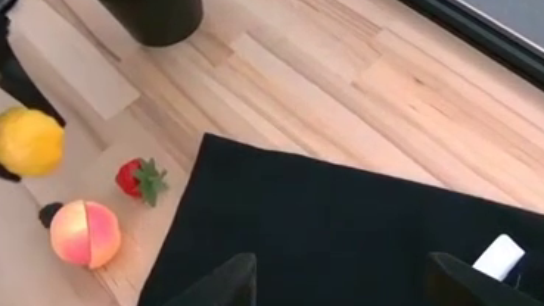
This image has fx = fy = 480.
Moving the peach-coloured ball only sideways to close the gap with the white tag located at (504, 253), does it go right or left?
right
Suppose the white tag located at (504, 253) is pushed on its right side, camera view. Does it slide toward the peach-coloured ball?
yes
